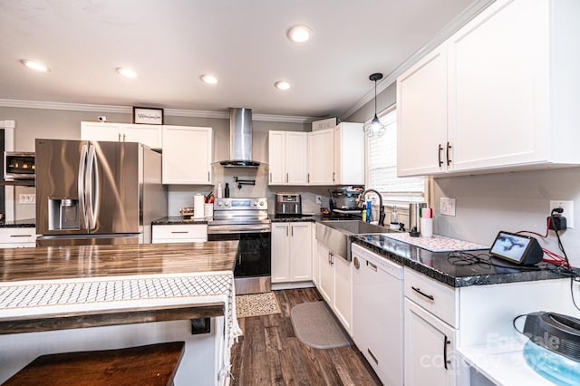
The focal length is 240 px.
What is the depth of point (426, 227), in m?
1.713
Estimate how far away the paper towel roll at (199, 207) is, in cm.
306.2
